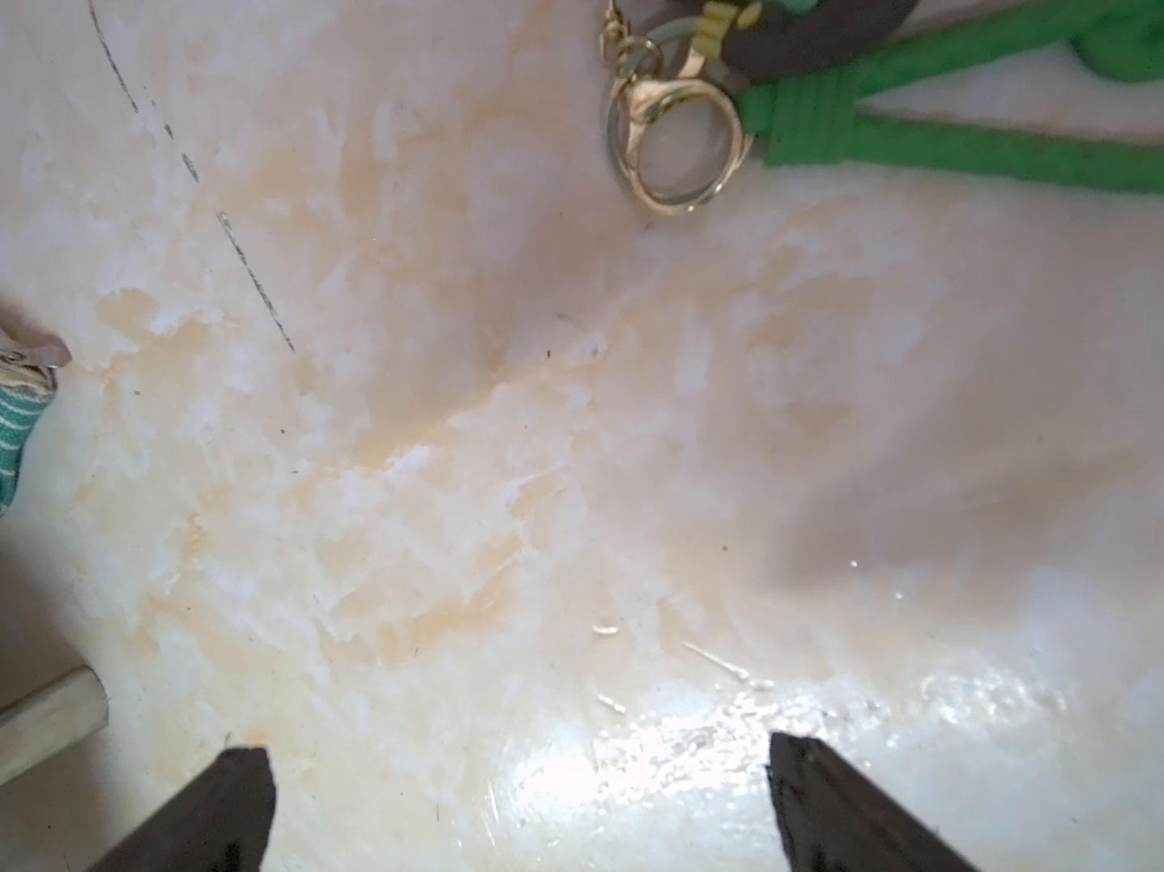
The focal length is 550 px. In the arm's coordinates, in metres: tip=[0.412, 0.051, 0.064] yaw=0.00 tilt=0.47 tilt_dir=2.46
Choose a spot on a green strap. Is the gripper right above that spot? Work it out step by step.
Green strap: pixel (812, 123)
Spot straight below the gripper: (595, 649)
Error right in the image: about 0.040 m
Error up in the image: about 0.109 m
Image right, in the arm's axes = (cos(yaw), sin(yaw)) = (cos(0.00), sin(0.00)) = (1.000, 0.000)
Image up, in the arm's axes = (-sin(yaw), cos(yaw)) = (0.000, 1.000)
Move = error right * image right + error up * image up = 0.040 * (1.000, 0.000) + 0.109 * (0.000, 1.000) = (0.040, 0.109) m
Goal = tip + move = (0.412, 0.051) + (0.040, 0.109) = (0.452, 0.160) m
Distance to move = sqrt(0.040^2 + 0.109^2) = 0.116 m
Lined up (within 0.02 m)? 0.116 >= 0.02, so no
